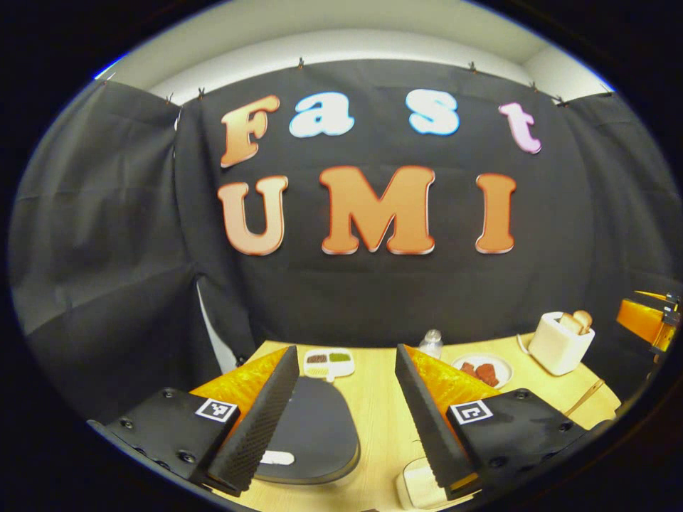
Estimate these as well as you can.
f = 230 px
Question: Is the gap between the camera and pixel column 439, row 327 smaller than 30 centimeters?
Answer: no

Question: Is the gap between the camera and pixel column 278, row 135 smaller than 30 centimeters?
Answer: no

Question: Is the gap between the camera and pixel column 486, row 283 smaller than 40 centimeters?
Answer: no

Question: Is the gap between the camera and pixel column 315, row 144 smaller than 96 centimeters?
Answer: yes

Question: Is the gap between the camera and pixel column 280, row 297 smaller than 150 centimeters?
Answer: yes

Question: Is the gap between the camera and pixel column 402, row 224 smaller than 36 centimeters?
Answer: no

